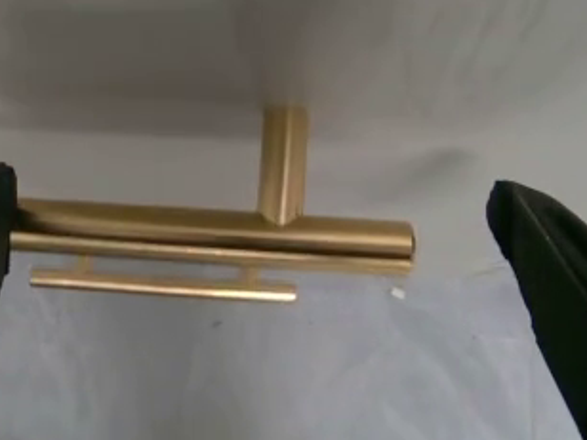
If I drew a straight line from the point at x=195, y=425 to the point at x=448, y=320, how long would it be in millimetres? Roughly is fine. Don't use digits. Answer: Two hundred thirty-eight millimetres.
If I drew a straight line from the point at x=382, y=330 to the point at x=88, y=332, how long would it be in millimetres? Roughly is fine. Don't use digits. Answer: Two hundred fifty-six millimetres.
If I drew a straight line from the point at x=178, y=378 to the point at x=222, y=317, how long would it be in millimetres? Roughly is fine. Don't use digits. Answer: Sixty-four millimetres.
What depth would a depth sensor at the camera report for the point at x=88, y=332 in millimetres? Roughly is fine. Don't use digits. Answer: Five hundred thirty-one millimetres.
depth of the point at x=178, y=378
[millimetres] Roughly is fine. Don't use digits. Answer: Five hundred thirty-four millimetres.
